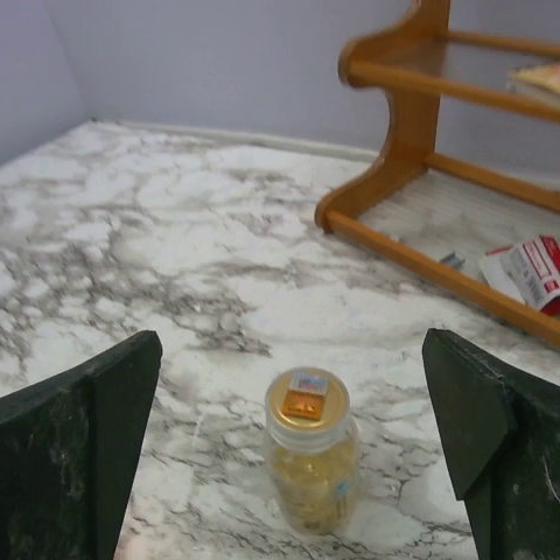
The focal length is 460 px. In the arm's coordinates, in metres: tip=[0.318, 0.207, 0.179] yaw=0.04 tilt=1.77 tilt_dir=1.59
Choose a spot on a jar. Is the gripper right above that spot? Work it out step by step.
Jar: at (312, 443)
Spot straight below the gripper: (315, 509)
Offset right in the picture ~ 0.001 m
Offset up in the picture ~ 0.009 m
Picture right, in the arm's axes = (cos(yaw), sin(yaw)) = (cos(0.04), sin(0.04)) = (0.999, 0.040)
Picture up, in the arm's axes = (-sin(yaw), cos(yaw)) = (-0.040, 0.999)
Move = offset right * picture right + offset up * picture up = 0.001 * (0.999, 0.040) + 0.009 * (-0.040, 0.999) = (0.001, 0.009) m
New position = tip + move = (0.318, 0.207) + (0.001, 0.009) = (0.319, 0.216) m
Distance to move = sqrt(0.001**2 + 0.009**2) = 0.009 m
Lined up (within 0.02 m)? 0.009 < 0.02, so yes
